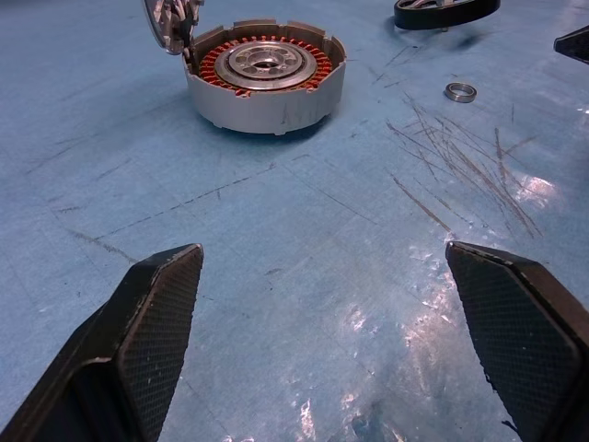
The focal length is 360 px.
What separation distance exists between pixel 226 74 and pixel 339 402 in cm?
17.1

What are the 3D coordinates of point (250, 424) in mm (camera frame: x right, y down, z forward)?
(-14, 63, 112)

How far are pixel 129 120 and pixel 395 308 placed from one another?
0.183 m

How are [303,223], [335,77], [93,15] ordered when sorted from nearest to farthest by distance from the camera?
[303,223] → [335,77] → [93,15]

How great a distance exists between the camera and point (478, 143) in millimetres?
207

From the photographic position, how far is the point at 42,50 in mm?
270

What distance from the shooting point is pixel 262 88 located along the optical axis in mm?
191

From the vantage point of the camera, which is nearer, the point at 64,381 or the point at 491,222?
the point at 64,381

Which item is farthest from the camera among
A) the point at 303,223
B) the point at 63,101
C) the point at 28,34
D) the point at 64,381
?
the point at 28,34

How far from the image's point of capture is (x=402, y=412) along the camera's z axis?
115mm

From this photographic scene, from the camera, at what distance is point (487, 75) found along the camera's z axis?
0.849 feet

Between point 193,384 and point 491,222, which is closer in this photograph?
point 193,384

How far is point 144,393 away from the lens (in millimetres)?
67

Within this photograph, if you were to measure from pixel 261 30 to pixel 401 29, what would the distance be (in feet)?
0.463

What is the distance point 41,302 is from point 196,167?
91 mm

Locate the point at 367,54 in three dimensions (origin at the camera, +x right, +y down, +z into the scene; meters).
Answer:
(0.056, -0.129, 0.275)

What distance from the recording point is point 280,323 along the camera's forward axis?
134 millimetres

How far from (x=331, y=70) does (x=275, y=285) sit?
0.453 feet

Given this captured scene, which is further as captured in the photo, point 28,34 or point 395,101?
point 28,34

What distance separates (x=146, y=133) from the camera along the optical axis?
8.12 inches

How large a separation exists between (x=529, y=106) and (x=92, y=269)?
269 mm

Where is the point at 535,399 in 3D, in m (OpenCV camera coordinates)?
(0.046, 0.034, 0.069)

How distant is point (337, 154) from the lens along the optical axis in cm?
19.7
